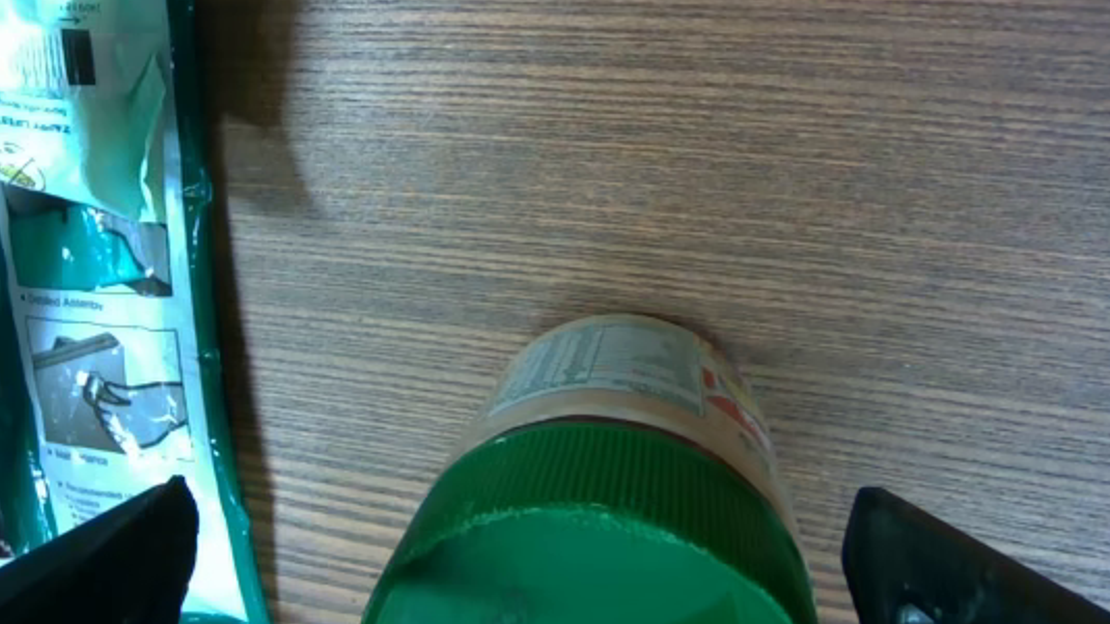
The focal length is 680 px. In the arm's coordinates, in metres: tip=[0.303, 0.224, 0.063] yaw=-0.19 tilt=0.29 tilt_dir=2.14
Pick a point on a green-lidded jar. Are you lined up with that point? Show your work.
Green-lidded jar: at (602, 535)
Where the gripper would land: (518, 518)
Error right in the picture ≈ 0.012 m
Error up in the picture ≈ 0.004 m
Picture right, in the arm's axes = (cos(yaw), sin(yaw)) = (cos(-0.19), sin(-0.19)) = (0.982, -0.189)
Picture up, in the arm's axes = (-sin(yaw), cos(yaw)) = (0.189, 0.982)
Move = error right × picture right + error up × picture up = 0.012 × (0.982, -0.189) + 0.004 × (0.189, 0.982) = (0.013, 0.002) m
New position = tip + move = (0.303, 0.224) + (0.013, 0.002) = (0.316, 0.226) m
Length of the move = √(0.013² + 0.002²) = 0.013 m
Lined up (within 0.02 m)? 0.013 < 0.02, so yes
